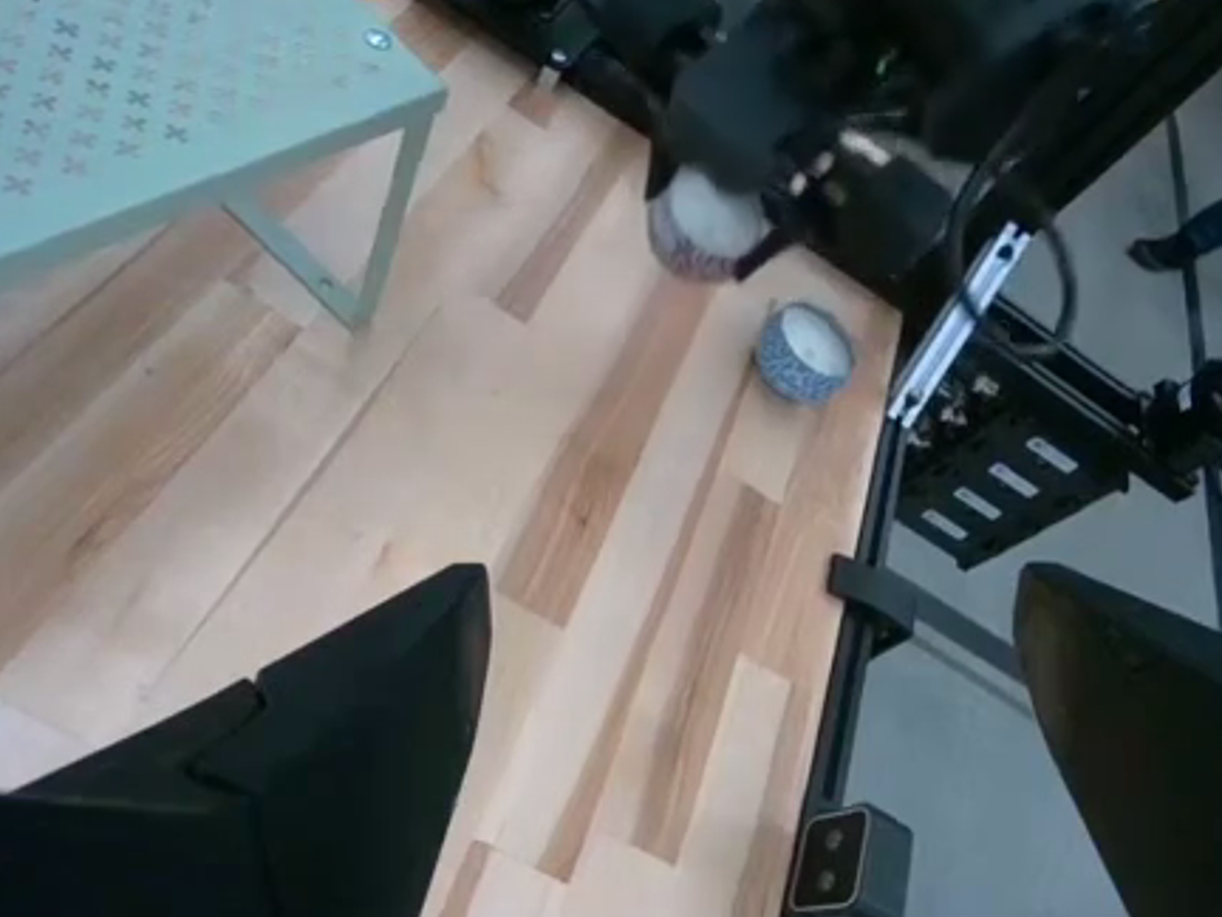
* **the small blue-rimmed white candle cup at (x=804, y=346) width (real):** 67 millimetres
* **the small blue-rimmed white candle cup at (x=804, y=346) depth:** 612 millimetres
